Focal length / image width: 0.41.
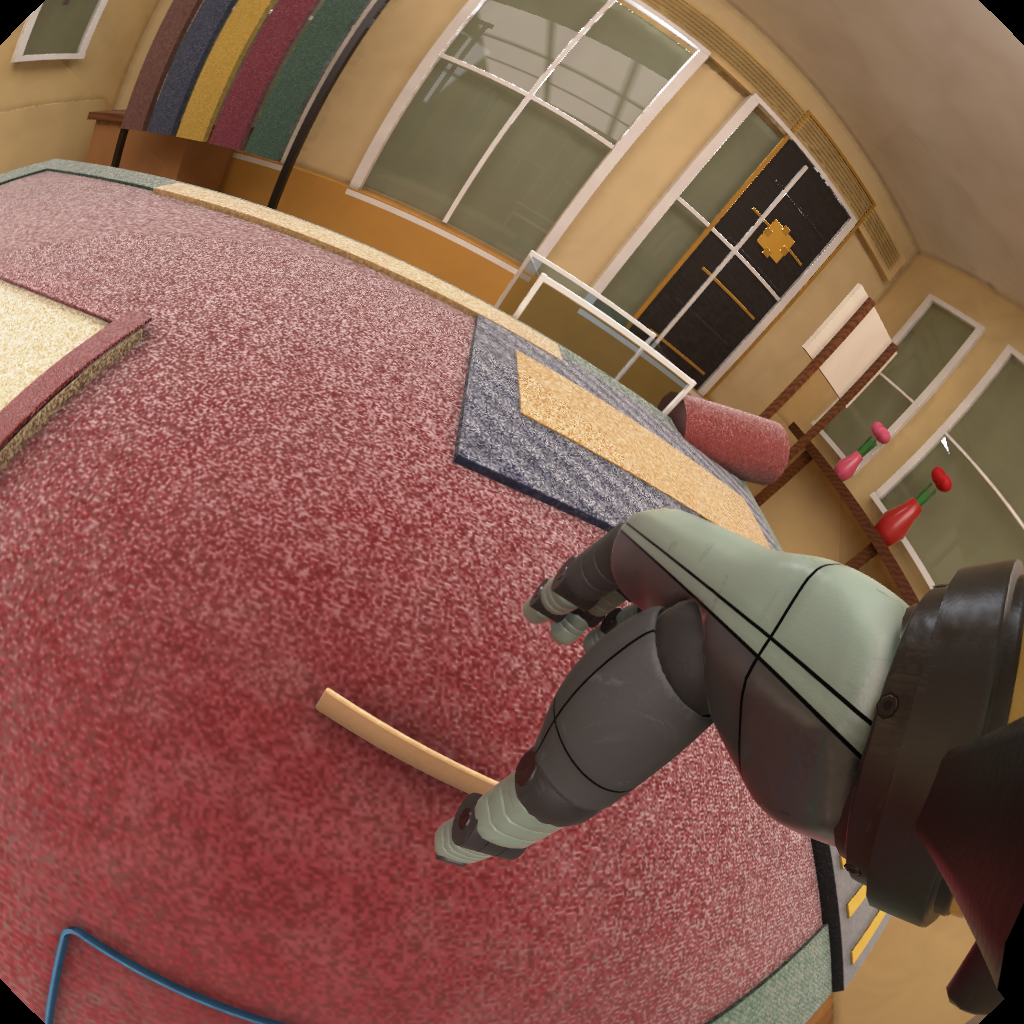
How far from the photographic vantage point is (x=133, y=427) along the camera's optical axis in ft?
0.934

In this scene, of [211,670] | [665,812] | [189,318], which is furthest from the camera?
[189,318]

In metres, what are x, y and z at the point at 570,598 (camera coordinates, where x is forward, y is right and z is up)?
(0.193, 0.028, -0.041)

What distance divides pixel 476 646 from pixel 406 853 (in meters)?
0.196

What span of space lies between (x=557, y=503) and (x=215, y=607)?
17.53 inches

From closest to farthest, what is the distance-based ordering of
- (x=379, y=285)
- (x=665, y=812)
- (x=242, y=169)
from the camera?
(x=665, y=812) < (x=379, y=285) < (x=242, y=169)

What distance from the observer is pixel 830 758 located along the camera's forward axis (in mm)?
42

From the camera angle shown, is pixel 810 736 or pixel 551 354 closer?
pixel 810 736

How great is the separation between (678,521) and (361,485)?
1.197ft

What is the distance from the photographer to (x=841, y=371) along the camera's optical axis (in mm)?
1513

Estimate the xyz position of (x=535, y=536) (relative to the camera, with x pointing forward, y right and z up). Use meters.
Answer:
(0.524, 0.030, -0.031)

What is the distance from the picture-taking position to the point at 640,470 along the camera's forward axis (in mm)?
816

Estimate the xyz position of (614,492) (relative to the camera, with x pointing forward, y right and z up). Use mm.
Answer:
(696, 175, 33)

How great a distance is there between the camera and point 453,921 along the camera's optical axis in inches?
7.52

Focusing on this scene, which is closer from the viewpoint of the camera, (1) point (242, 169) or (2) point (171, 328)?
(2) point (171, 328)

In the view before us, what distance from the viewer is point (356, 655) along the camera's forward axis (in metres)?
0.301

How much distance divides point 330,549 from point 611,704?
32.3 centimetres

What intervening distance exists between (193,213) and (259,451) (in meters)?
0.840

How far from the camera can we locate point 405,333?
69.6 centimetres

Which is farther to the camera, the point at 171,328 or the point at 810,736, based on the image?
the point at 171,328

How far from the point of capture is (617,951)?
8.27 inches

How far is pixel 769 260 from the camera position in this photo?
217.2 centimetres
